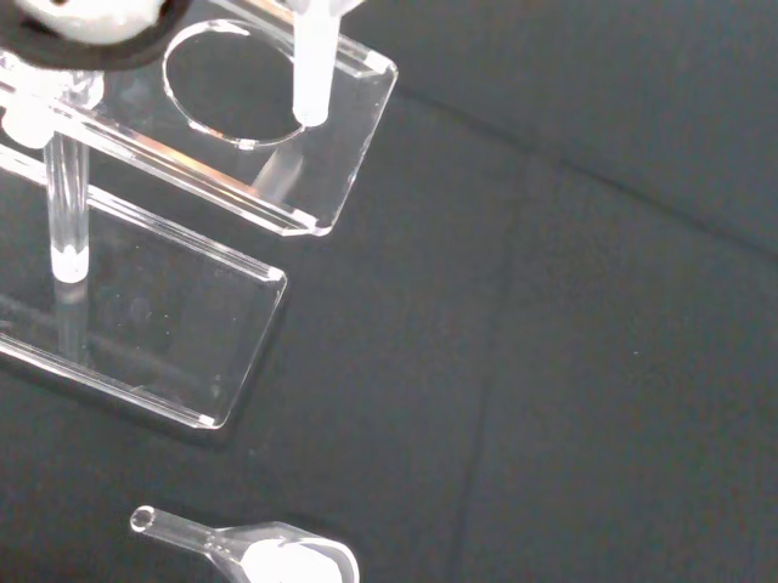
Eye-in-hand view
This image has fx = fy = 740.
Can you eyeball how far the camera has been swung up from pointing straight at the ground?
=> 33 deg
